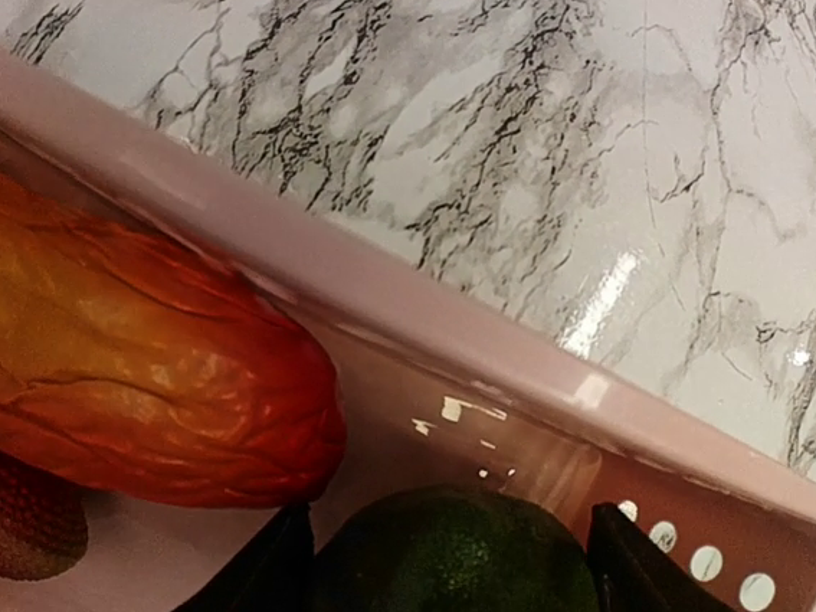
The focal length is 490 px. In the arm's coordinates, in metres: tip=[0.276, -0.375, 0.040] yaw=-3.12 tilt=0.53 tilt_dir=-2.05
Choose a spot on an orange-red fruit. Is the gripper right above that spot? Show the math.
Orange-red fruit: at (46, 507)
Going straight down, the gripper lands at: (448, 531)
Error right in the picture ≈ -0.089 m
Error up in the picture ≈ 0.005 m
Picture right, in the arm's axes = (cos(yaw), sin(yaw)) = (cos(-3.12), sin(-3.12)) = (-1.000, -0.022)
Picture up, in the arm's axes = (-sin(yaw), cos(yaw)) = (0.022, -1.000)
Move = error right × picture right + error up × picture up = -0.089 × (-1.000, -0.022) + 0.005 × (0.022, -1.000) = (0.089, -0.003) m
Target = tip + move = (0.276, -0.375) + (0.089, -0.003) = (0.365, -0.378) m
Length of the move = √(0.089² + (-0.003)²) = 0.089 m
Lined up (within 0.02 m)? 0.089 ≥ 0.02, so no
